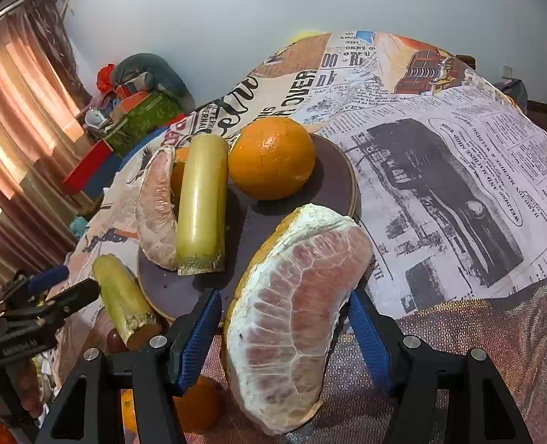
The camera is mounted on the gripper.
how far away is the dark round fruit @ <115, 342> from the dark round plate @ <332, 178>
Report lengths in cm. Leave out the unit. 20.6
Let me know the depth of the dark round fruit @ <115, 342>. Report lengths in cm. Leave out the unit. 14.1
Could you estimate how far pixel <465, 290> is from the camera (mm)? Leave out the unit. 94
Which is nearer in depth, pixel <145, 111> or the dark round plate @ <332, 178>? dark round plate @ <332, 178>
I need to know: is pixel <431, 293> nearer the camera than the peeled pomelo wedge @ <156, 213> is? Yes
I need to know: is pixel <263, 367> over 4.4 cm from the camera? Yes
